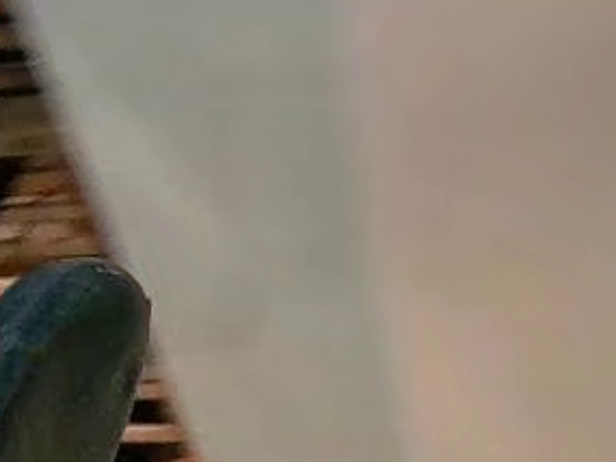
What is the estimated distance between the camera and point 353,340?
1.504ft

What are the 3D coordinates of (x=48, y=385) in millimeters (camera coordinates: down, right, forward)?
(13, -22, 76)

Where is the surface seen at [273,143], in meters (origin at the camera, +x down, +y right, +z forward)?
(-0.037, -0.014, 0.372)

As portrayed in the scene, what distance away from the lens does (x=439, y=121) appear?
13.88 inches

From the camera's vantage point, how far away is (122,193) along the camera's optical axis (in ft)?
1.32

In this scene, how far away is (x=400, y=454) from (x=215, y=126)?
256mm

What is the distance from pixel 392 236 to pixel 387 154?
49 millimetres

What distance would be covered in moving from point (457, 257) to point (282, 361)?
12.5 centimetres

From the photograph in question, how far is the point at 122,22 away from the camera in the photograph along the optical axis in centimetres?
34.0

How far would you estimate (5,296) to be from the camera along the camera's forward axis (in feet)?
0.28

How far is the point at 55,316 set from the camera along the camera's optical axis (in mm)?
82

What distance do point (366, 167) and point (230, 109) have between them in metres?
0.06

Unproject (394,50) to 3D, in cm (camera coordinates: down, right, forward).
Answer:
(-6.8, 3.3, 33.2)

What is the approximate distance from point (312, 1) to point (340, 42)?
0.78 inches

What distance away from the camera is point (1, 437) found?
0.07 metres

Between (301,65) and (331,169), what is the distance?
0.175ft

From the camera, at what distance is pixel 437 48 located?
32.8 centimetres

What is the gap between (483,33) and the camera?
0.32 meters
